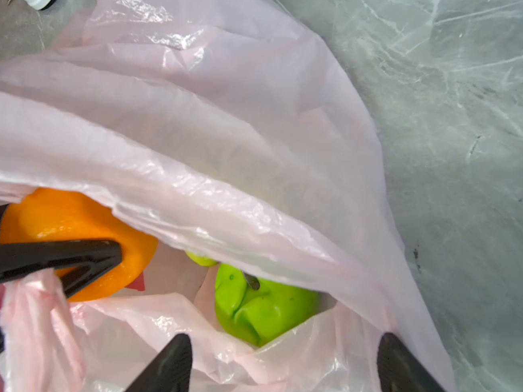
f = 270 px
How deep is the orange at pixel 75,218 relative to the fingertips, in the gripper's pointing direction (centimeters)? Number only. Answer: 5.1
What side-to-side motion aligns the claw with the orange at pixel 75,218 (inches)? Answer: left 3.9
